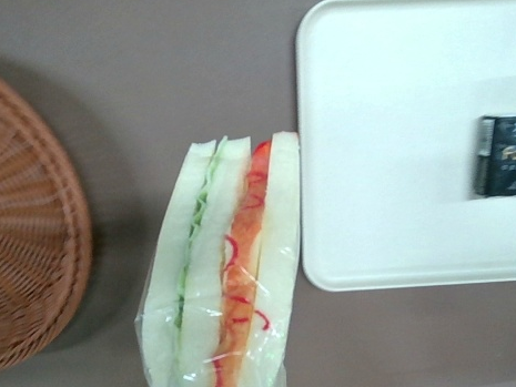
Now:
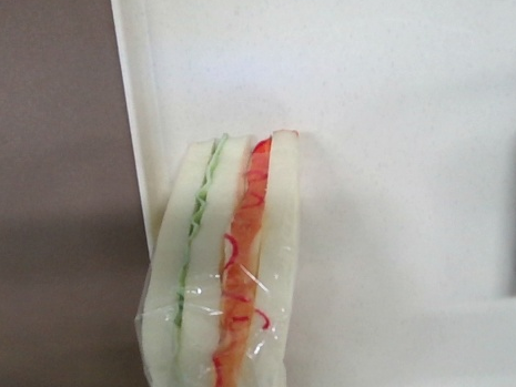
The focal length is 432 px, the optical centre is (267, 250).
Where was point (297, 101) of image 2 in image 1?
[374, 102]
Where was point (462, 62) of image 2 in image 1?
[450, 86]
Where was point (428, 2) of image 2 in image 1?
[436, 59]
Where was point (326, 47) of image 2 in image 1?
[390, 77]
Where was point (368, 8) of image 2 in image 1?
[410, 60]
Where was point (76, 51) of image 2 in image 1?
[270, 74]
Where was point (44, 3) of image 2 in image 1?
[258, 51]
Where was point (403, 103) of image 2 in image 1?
[423, 104]
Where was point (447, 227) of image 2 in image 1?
[441, 164]
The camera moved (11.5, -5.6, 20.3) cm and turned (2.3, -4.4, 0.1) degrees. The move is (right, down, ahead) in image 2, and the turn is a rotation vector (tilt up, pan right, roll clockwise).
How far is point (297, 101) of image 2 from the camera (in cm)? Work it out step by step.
Match in image 1: (374, 102)
Lens distortion: small
Without the rotation = (374, 102) rotated by (-2.3, 4.4, -0.1) degrees = (408, 118)
Disparity in x = 408 - 297 = 111 px
Pixels from centre = 408 - 267 = 141 px
Depth = (focal length × move right - pixels from centre × move ahead) / disparity = (432 × 11.5 - 141 × 20.3) / 111 = (4968 - 2862.3) / 111 = 2105.7 / 111 = 19.0 cm
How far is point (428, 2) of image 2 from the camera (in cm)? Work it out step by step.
Match in image 1: (436, 59)
Lens distortion: small
Without the rotation = (436, 59) rotated by (-2.3, 4.4, -0.1) degrees = (472, 73)
Disparity in y = 73 - 2 = 71 px
Pixels from centre = 73 - 250 = -177 px
Depth = (focal length × move down - pixels from centre × move ahead) / disparity = (432 × (-5.6) - (-177) × 20.3) / 71 = (-2419.2 - (-3593.1)) / 71 = 1173.9 / 71 = 16.5 cm
